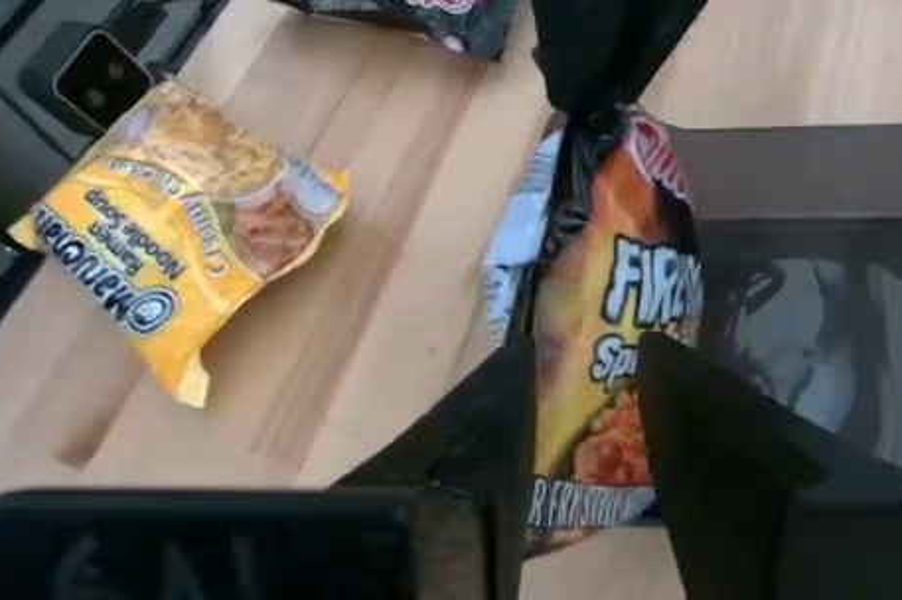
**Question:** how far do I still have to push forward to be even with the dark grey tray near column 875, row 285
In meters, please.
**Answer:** 0.135 m

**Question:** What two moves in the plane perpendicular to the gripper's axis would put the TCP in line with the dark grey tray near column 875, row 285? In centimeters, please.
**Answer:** 13.0 cm right, 4.6 cm down

